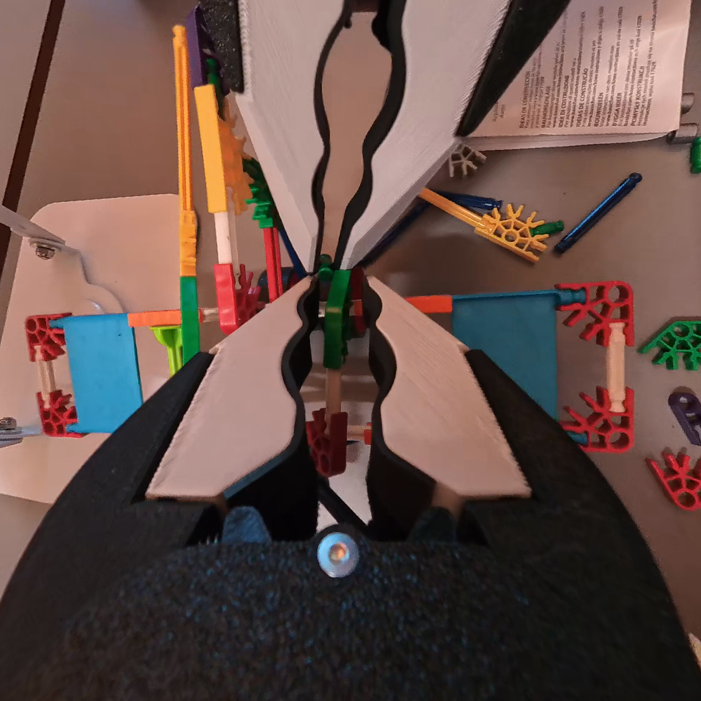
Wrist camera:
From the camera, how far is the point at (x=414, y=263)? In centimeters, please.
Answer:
21.9 cm
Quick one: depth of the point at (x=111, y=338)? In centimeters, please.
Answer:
16.2 cm
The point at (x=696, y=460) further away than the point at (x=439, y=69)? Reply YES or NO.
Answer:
YES
